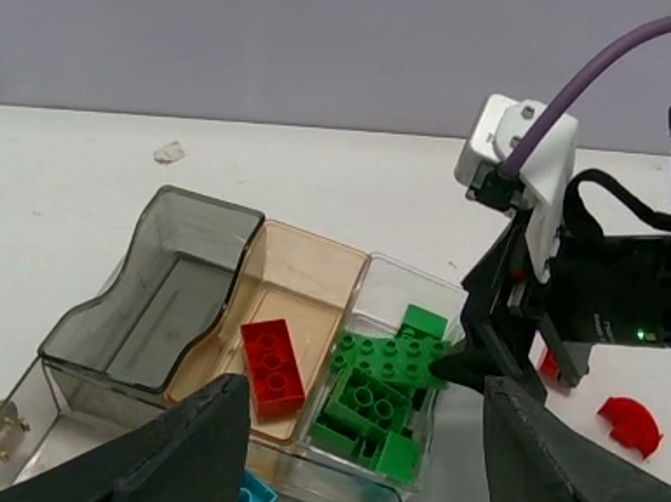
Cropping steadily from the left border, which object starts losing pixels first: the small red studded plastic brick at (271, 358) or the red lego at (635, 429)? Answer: the small red studded plastic brick
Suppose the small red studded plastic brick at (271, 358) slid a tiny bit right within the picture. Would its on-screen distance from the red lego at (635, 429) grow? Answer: no
